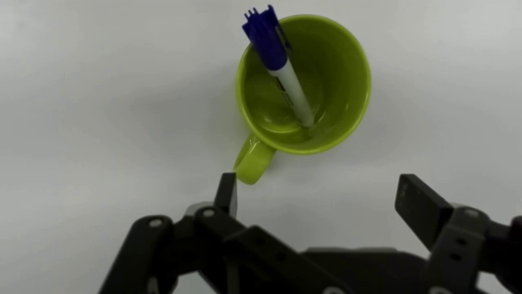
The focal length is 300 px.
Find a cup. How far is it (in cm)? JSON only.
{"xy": [327, 57], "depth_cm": 23.2}
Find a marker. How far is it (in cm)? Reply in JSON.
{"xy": [262, 27], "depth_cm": 16.2}
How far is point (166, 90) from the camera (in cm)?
26.5
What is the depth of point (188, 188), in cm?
27.5
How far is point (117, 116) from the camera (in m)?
0.263
